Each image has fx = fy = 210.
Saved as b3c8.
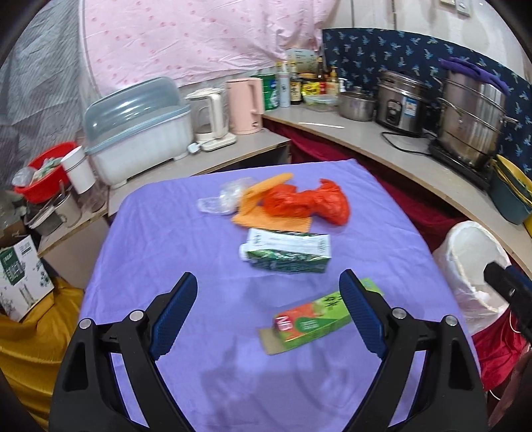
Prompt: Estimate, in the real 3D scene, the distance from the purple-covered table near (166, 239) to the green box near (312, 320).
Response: 293 mm.

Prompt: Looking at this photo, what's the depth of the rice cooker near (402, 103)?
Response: 588 mm.

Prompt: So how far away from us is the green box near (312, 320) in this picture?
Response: 214 mm.

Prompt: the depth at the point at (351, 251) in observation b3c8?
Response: 326 mm.

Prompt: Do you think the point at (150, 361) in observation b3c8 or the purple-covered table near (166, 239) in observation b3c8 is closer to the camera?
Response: The point at (150, 361) in observation b3c8.

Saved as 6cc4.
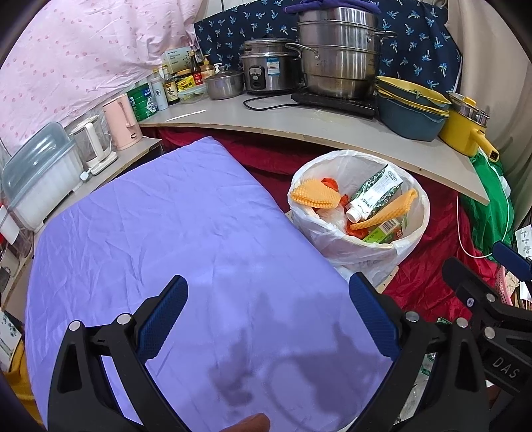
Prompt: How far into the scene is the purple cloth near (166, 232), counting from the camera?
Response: 316 mm.

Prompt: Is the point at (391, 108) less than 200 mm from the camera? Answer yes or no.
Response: No.

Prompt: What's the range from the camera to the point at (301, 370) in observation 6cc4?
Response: 169 mm.

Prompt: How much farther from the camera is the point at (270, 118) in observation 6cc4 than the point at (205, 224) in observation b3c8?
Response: 156 mm.

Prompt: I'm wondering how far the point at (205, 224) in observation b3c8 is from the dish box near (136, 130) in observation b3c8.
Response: 410 mm.

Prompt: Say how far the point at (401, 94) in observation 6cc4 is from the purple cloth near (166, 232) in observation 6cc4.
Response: 595 mm.

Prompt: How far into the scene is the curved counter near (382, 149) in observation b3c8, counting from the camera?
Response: 553 mm.

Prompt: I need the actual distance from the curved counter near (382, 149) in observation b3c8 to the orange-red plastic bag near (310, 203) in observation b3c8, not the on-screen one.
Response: 415 mm.

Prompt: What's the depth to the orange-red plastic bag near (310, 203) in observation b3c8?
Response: 335 mm.

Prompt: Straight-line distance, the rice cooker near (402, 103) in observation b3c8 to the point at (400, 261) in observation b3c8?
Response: 672 mm.

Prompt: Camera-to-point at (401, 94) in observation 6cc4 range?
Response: 354 mm.

